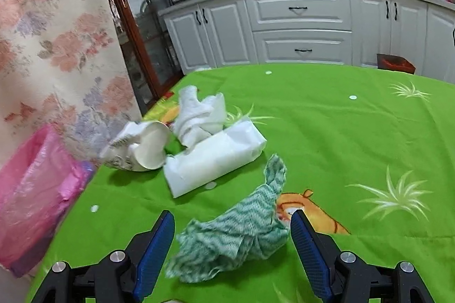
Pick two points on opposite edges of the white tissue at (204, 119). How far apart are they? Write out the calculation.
Real size ~ 4.9 cm
Edge pixels: (178, 114), (224, 123)
Size in the image = sqrt((224 - 178)**2 + (123 - 114)**2) = 47 px
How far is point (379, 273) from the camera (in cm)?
6.6
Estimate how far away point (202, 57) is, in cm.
171.7
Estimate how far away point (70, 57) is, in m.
0.393
